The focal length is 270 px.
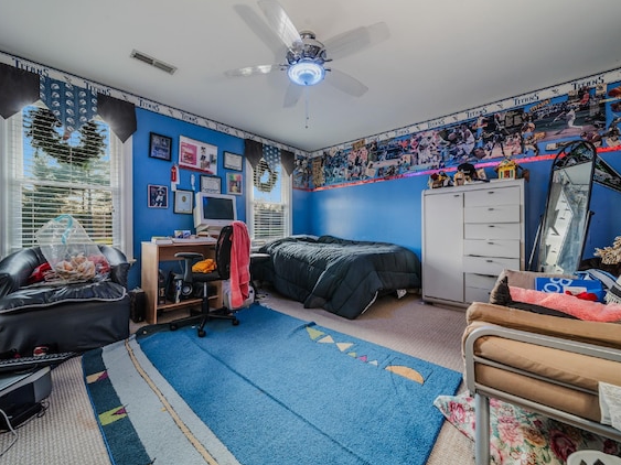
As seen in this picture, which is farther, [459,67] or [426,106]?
[426,106]

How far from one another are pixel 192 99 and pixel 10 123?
1613 mm

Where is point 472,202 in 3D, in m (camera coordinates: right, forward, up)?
(1.82, 3.03, 0.34)

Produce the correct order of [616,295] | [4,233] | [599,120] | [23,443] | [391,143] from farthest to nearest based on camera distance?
[391,143], [599,120], [4,233], [616,295], [23,443]

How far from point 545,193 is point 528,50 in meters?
1.51

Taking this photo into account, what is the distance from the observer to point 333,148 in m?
4.94

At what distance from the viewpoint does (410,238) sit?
3986mm

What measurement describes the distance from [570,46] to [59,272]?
4606 millimetres

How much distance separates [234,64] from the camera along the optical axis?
2.45 metres

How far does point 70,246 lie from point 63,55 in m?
1.67

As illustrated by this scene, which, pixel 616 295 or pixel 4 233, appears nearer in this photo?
pixel 616 295

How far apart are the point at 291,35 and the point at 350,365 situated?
2262 mm

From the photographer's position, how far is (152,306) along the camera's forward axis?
2.61m

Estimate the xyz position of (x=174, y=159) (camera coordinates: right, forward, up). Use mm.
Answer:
(-1720, 3355, 929)

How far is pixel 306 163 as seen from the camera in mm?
5256

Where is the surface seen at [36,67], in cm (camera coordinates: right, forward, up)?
(-251, 242, 152)

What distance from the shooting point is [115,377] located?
1680 mm

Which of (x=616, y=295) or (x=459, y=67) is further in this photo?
(x=459, y=67)

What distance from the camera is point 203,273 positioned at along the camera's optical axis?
7.95 ft

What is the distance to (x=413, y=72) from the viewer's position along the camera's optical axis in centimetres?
258

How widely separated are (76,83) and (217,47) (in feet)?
5.25

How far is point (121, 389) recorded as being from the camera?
1.56m

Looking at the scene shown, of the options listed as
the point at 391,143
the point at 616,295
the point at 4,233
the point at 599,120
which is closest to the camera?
the point at 616,295
